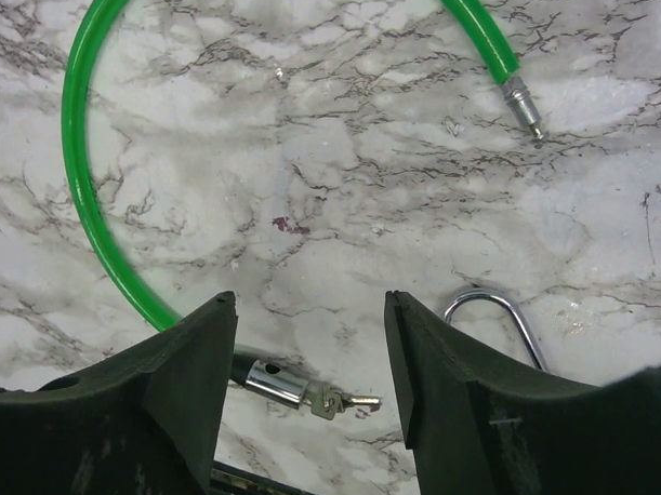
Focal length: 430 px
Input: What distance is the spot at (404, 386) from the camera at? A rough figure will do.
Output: 5 inches.
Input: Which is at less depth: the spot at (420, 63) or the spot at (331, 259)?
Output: The spot at (420, 63).
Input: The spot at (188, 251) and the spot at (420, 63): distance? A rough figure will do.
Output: 7 inches.
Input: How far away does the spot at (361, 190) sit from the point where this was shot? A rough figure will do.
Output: 10 inches.
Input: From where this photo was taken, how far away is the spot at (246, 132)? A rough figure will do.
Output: 10 inches.
